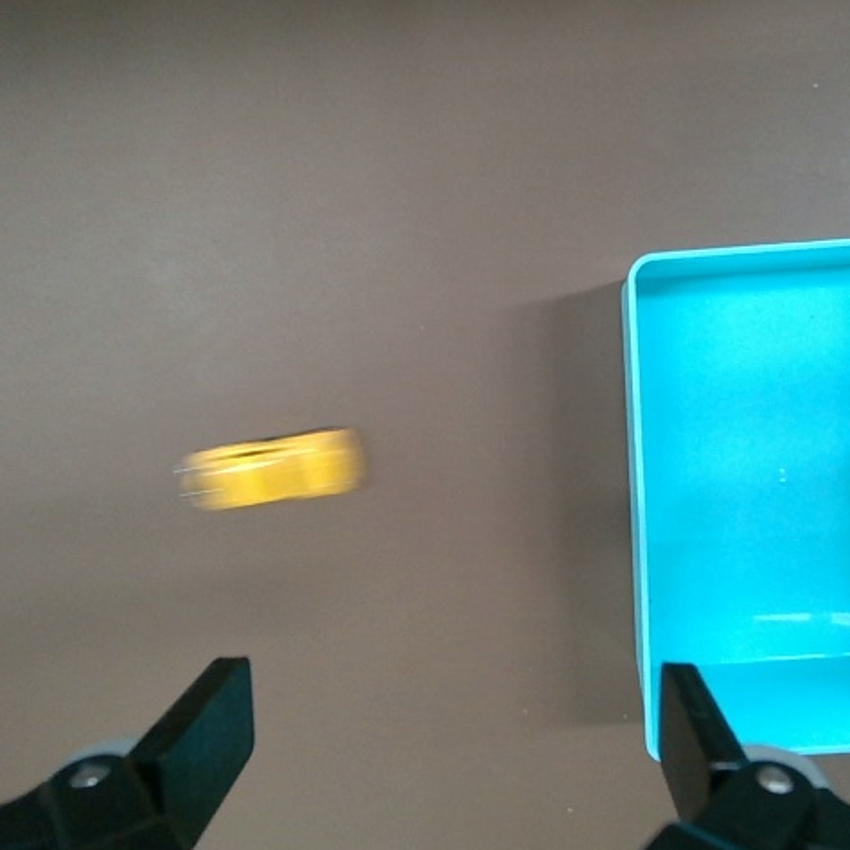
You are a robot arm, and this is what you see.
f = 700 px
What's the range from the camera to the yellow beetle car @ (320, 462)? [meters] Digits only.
0.517
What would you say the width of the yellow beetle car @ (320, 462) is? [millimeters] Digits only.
47
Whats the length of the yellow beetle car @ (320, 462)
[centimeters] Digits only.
14.2
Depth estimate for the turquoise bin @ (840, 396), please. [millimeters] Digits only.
498
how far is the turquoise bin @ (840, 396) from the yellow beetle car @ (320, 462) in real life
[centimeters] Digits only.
38.2
